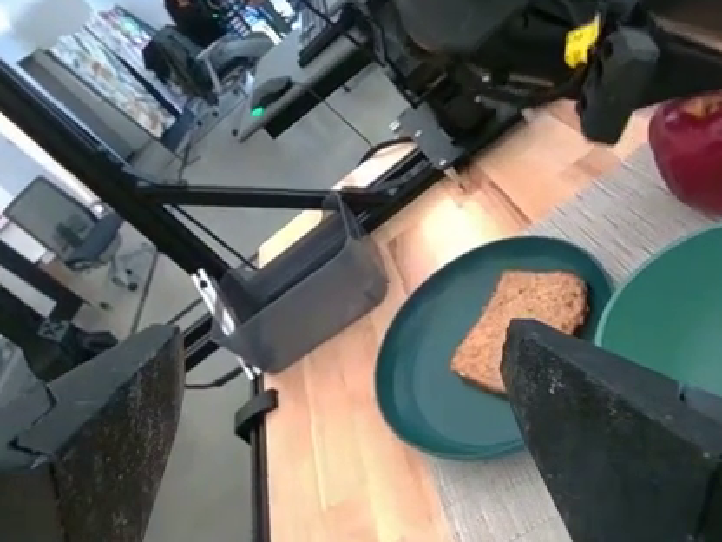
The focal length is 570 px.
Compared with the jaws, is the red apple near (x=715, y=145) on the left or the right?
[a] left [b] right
b
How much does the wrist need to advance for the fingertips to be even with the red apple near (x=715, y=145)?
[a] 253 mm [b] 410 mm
a
